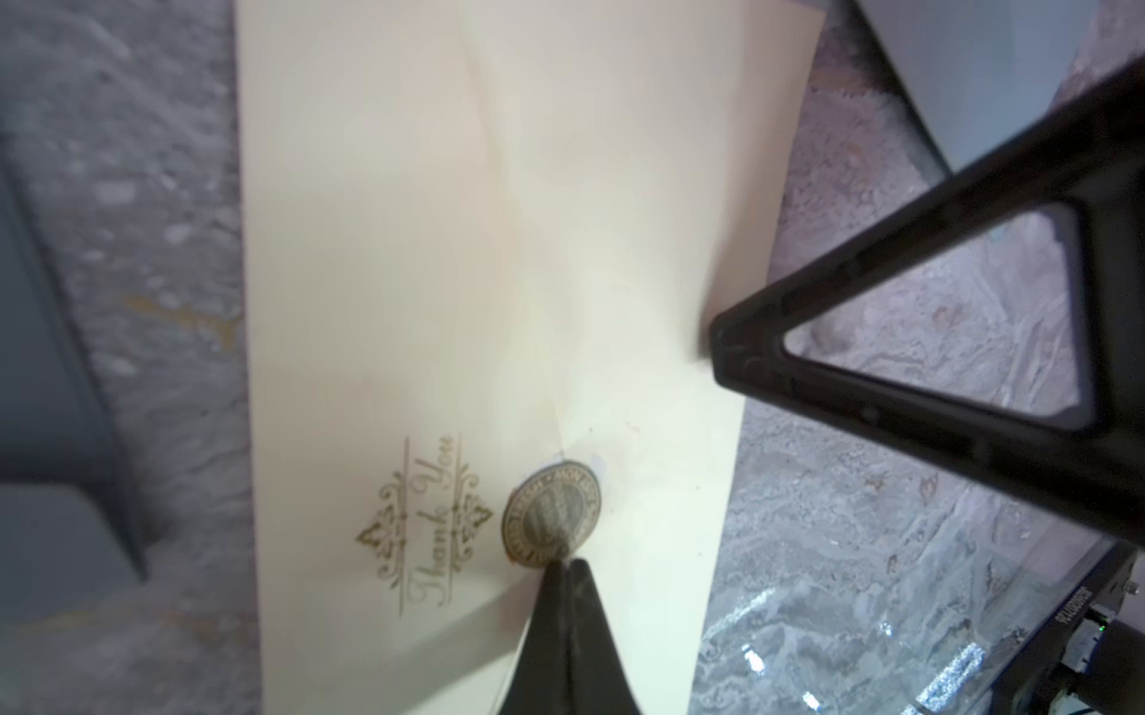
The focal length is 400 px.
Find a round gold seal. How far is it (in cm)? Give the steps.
Location: (552, 513)
Endpoints: (501, 534), (601, 494)
Size in pixels = sqrt((601 - 501)^2 + (534 - 494)^2) = 108 px
Actual size ≈ 2.5 cm
Distance from the camera = focal length * actual size / size in pixels = 400 * 2.5 / 108 = 9.3 cm
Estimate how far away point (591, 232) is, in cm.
8.3
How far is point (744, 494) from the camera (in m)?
0.122
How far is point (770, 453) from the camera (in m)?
0.123
